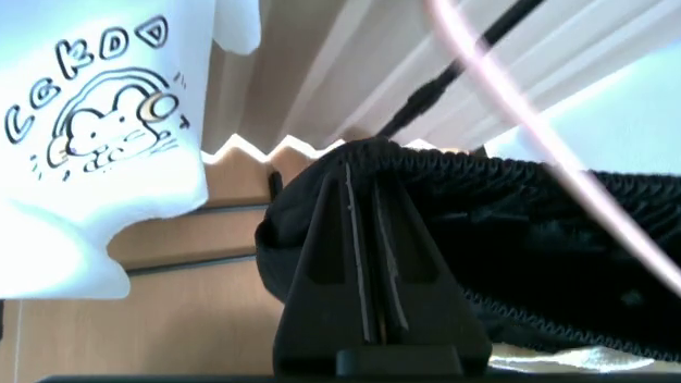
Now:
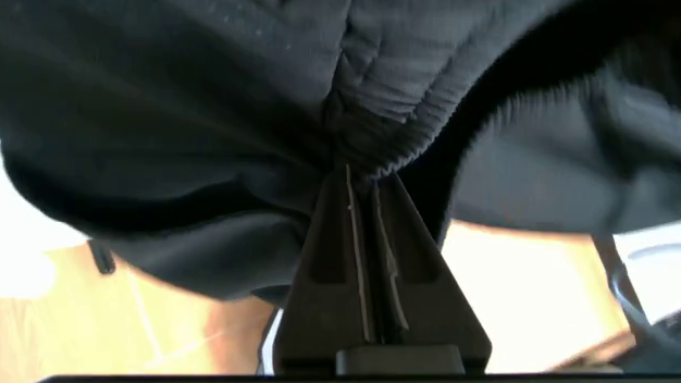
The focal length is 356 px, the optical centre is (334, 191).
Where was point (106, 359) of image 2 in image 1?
out of view
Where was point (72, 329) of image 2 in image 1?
out of view
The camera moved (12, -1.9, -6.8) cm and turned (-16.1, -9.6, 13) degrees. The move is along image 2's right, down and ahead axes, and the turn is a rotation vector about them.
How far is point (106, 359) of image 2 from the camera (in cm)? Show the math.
In image 1: out of view, so can't triangulate
Depth by eye ≈ 111.1 cm
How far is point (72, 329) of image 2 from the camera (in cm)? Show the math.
In image 1: out of view, so can't triangulate
Depth by eye ≈ 111.4 cm
